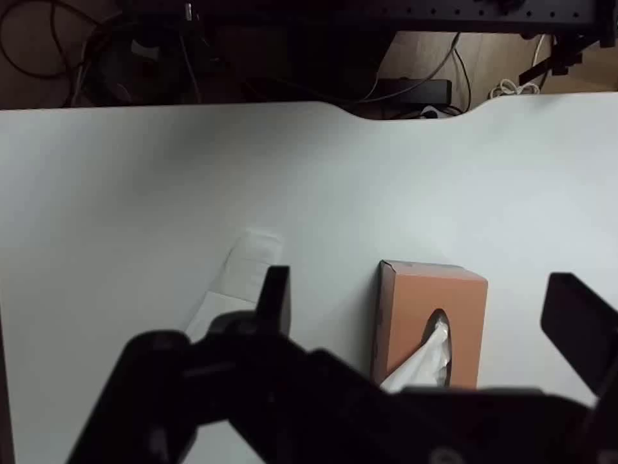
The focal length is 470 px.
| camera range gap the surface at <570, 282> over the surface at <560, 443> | 6.2 centimeters |
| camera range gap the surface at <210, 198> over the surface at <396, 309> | 11.2 centimeters |
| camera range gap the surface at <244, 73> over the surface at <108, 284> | 68.2 centimeters |
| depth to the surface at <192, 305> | 69.2 centimeters |
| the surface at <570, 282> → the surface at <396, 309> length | 43.2 centimeters |
